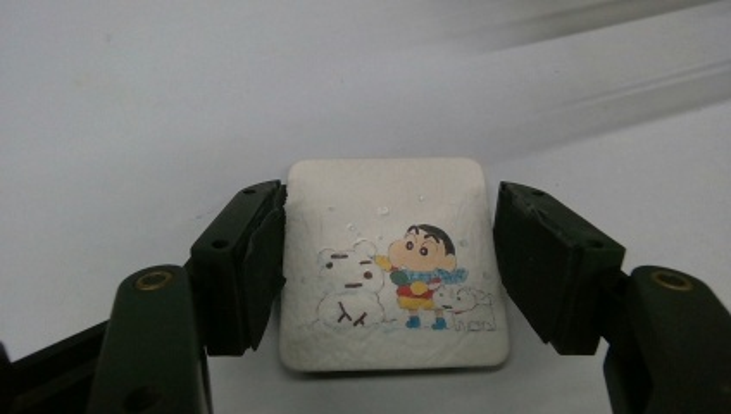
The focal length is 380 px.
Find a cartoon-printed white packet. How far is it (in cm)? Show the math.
Location: (392, 295)
Opposite edges: (283, 264), (495, 264)
Apparent span = 495 - 283 = 212 px
Actual span: about 5.0 cm
Distance = focal length * actual span / apparent span = 380 * 5.0 / 212 = 9.0 cm
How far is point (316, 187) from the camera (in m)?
0.09
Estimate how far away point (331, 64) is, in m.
0.13
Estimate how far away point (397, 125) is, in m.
0.12
